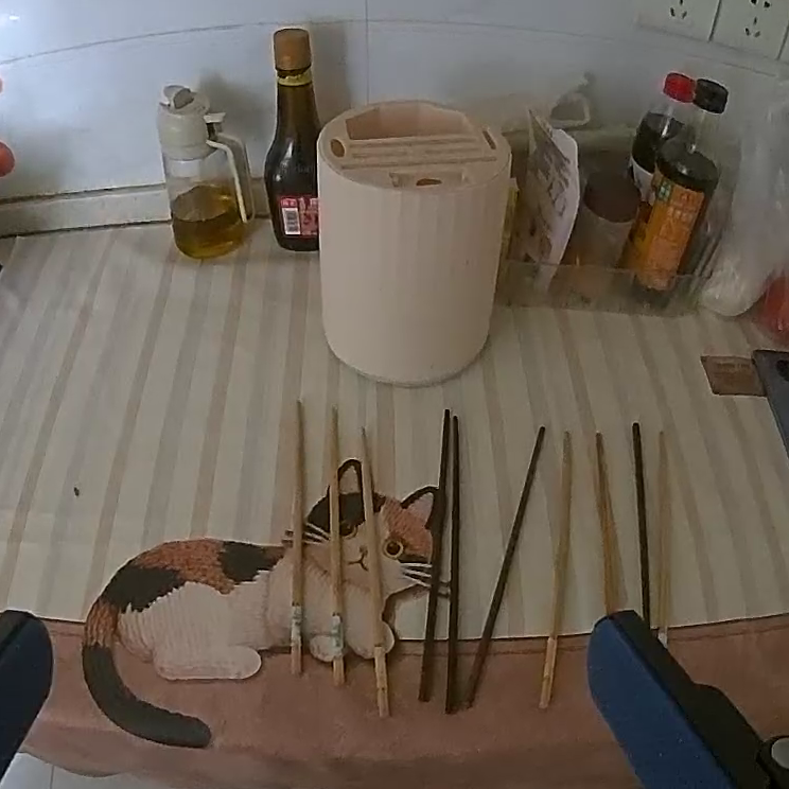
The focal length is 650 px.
What's the actual width across the cream utensil holder located at (x=406, y=258)? Measure in centimetres. No need to be exact. Number only. -> 13
From the camera, how far is the cream utensil holder located at (x=406, y=258)? Measure in centimetres. No need to be exact. Number only. -> 42
